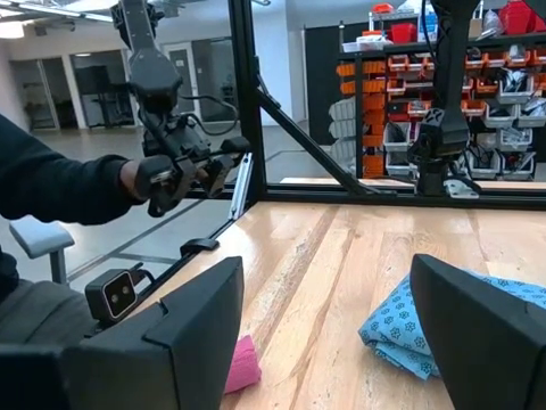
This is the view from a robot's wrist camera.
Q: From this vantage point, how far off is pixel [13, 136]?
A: 532 mm
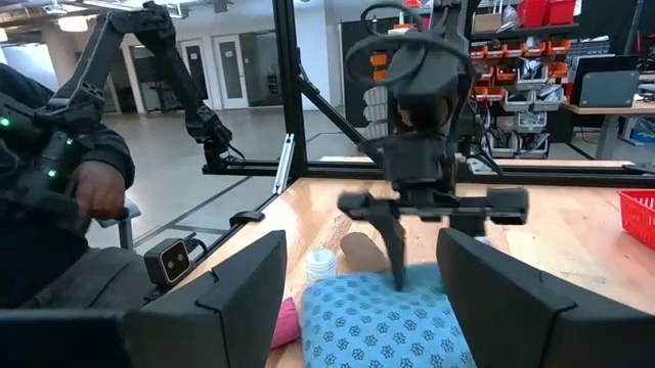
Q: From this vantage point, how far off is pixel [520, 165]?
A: 730 mm
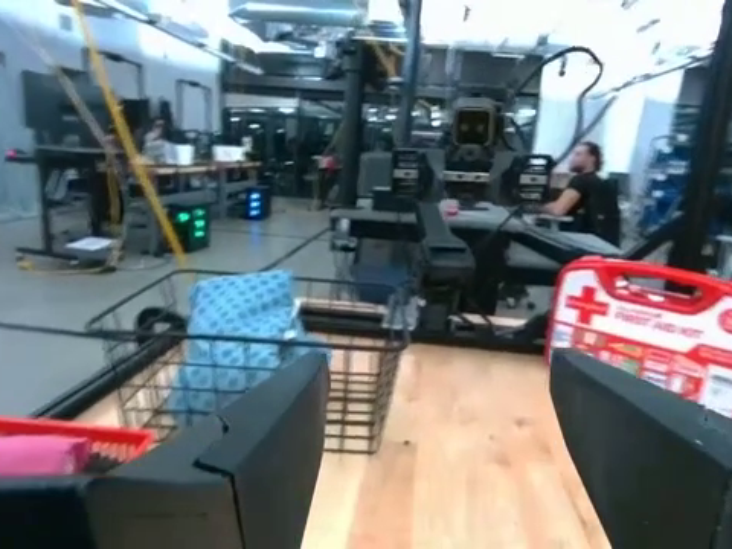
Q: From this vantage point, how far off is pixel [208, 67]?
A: 5411 mm
